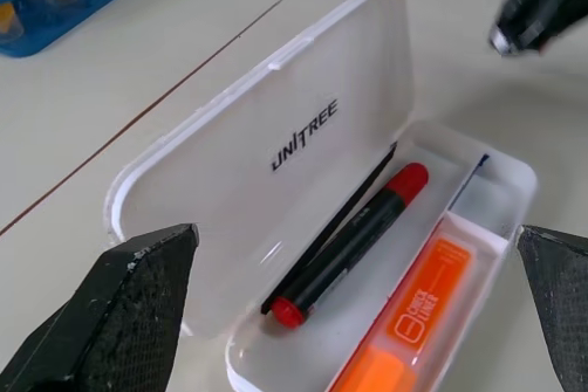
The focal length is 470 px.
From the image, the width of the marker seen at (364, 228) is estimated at 17 millimetres.
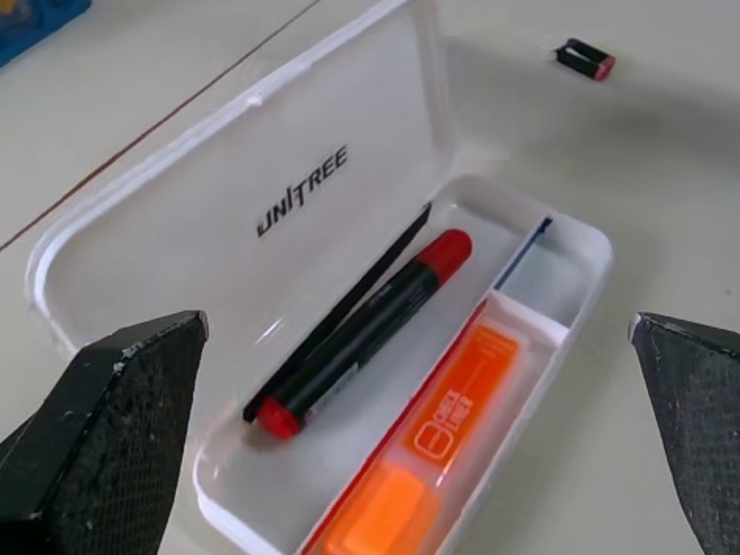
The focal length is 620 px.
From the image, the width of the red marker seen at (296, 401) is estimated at 17 millimetres.
